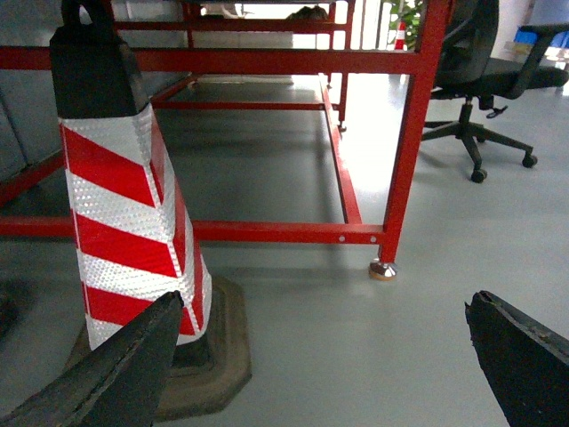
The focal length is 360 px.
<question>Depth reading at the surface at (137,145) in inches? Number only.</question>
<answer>20.4</answer>
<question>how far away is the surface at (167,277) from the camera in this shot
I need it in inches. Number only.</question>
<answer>23.9</answer>
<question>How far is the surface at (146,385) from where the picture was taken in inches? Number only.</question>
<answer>3.3</answer>
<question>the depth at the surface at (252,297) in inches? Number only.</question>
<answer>36.3</answer>
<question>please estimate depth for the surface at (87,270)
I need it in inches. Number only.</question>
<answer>22.7</answer>
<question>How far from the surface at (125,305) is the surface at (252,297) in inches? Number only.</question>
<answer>14.4</answer>
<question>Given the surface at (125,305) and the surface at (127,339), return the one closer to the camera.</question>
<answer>surface at (127,339)</answer>
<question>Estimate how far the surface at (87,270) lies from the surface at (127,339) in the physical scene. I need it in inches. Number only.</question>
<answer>22.8</answer>
